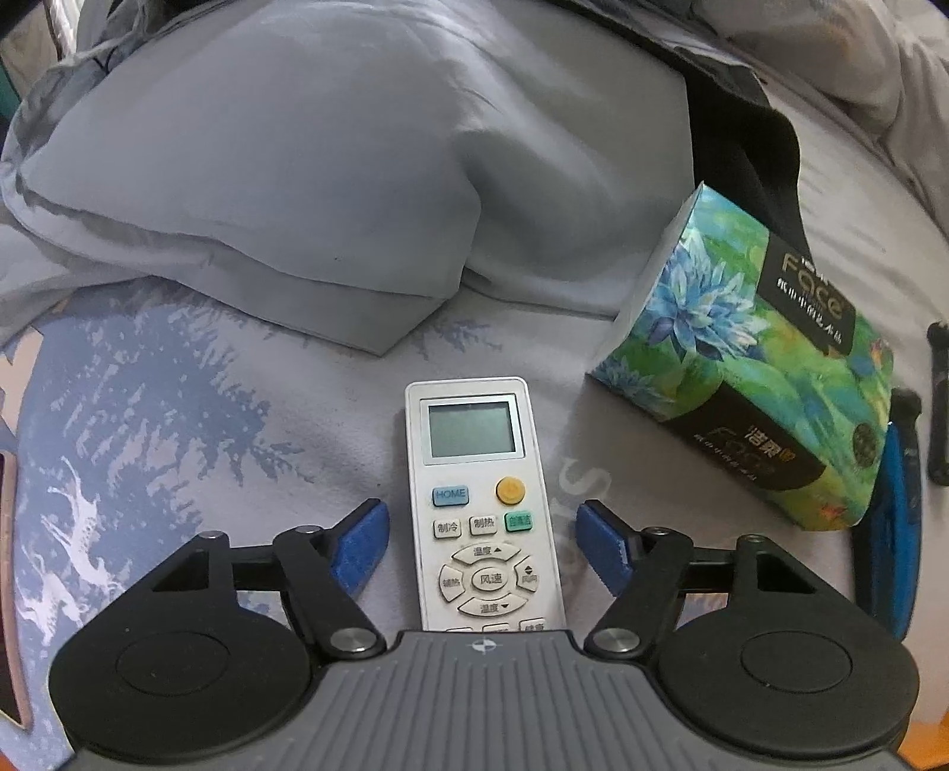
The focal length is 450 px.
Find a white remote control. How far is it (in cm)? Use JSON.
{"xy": [486, 558], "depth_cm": 12.9}
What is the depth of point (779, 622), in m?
0.056
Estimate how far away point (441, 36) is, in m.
0.111
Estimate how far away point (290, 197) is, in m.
0.136
